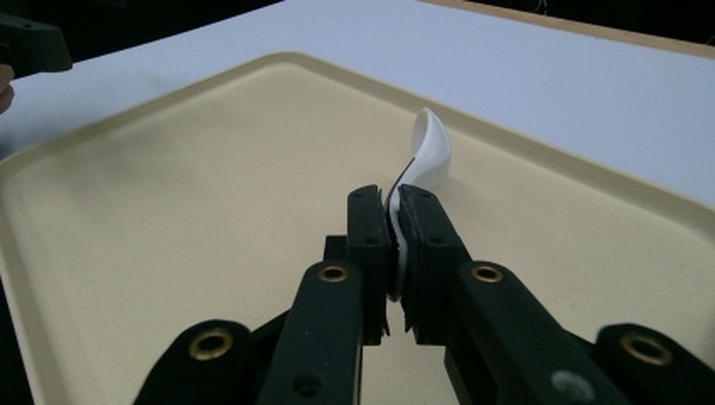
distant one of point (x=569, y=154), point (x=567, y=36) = point (x=567, y=36)
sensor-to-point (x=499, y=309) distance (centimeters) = 6.1
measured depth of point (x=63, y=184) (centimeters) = 24.5
